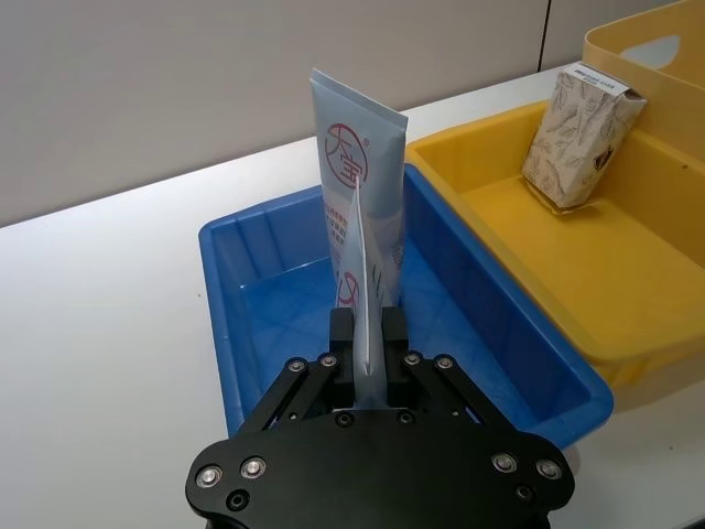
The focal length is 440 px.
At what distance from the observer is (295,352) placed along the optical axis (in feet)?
1.10

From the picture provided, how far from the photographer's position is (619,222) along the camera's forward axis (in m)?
0.38

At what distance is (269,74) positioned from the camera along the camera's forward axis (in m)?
0.50

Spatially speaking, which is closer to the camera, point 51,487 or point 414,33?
point 51,487

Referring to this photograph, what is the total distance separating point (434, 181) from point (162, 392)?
0.26 m

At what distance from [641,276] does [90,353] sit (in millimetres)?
442

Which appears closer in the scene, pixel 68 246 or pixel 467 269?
pixel 467 269

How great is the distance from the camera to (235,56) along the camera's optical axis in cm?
47.1

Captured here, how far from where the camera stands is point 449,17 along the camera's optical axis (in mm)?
555

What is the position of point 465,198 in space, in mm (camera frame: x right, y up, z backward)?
(114, 66, -433)

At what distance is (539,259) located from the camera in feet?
1.20

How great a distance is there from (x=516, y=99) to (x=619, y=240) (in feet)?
1.01

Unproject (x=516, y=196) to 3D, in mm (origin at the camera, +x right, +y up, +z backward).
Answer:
(162, 68, -426)

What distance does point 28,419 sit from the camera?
305 millimetres

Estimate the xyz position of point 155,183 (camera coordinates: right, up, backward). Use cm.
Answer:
(-23.1, 9.7, -51.0)

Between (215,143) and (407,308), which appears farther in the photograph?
(215,143)

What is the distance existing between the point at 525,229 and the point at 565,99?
4.53 inches

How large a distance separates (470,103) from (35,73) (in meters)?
0.50

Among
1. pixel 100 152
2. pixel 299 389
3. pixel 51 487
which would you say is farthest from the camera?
pixel 100 152

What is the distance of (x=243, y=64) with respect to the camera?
48.0 centimetres

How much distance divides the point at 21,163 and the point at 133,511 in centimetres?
37.9

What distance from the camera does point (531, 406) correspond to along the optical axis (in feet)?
0.90

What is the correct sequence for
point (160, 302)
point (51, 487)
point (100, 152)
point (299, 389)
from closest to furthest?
point (299, 389), point (51, 487), point (160, 302), point (100, 152)
